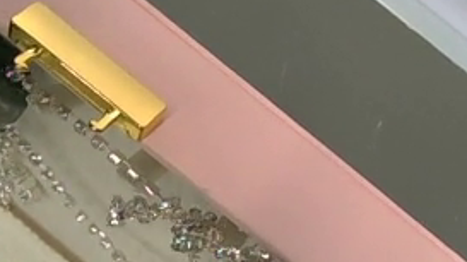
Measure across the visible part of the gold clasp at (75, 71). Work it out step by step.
True size ~ 3.3 cm
Endpoints: (11, 20), (149, 132)
Apparent size = sqrt((149 - 11)**2 + (132 - 20)**2) = 178 px
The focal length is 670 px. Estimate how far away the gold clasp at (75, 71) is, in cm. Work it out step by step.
Depth = focal length * true size / apparent size = 670 * 3.3 / 178 = 12.4 cm
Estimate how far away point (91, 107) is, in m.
0.137
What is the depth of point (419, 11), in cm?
46.1
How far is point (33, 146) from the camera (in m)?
0.178
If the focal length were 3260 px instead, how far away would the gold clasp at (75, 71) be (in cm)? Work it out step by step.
Depth = focal length * true size / apparent size = 3260 * 3.3 / 178 = 60.4 cm
